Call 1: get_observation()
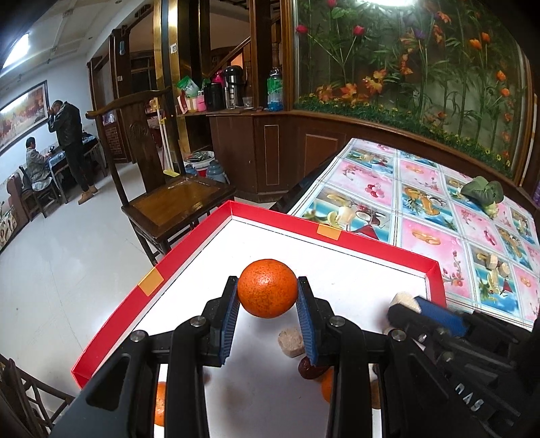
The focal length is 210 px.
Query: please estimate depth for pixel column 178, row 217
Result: 75cm
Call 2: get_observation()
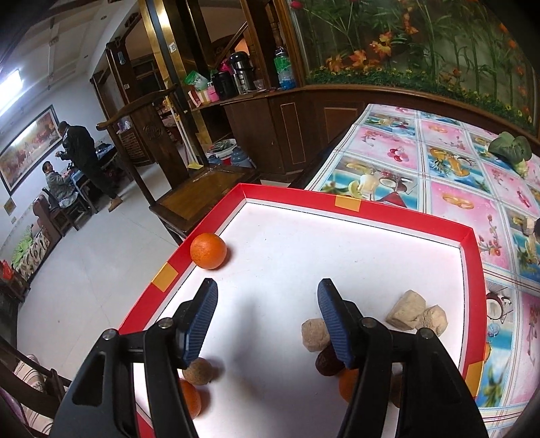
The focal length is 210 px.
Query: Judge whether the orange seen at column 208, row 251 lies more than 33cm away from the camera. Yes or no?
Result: no
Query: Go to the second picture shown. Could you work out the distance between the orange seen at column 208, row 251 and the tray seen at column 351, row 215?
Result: 14cm
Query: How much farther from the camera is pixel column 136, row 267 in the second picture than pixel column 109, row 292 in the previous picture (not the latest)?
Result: 36cm
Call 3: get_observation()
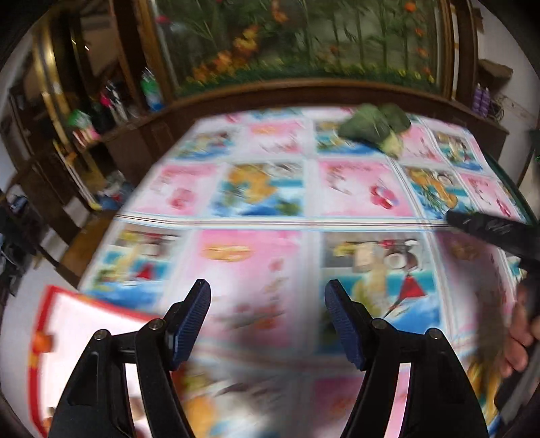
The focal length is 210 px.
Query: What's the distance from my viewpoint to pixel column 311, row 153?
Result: 34cm
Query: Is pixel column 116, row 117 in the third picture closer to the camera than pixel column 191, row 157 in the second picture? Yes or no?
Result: yes
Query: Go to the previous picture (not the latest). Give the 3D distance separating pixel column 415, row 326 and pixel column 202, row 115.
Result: 208cm
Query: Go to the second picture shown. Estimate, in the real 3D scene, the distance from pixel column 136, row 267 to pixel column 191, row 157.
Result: 113cm
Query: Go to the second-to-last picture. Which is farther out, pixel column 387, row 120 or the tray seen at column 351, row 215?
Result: pixel column 387, row 120
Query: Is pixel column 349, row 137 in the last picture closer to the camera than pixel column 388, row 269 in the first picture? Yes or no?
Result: no
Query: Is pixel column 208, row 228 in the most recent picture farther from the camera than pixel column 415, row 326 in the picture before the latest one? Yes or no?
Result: yes
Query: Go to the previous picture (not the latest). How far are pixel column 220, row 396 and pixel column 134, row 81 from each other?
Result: 391cm
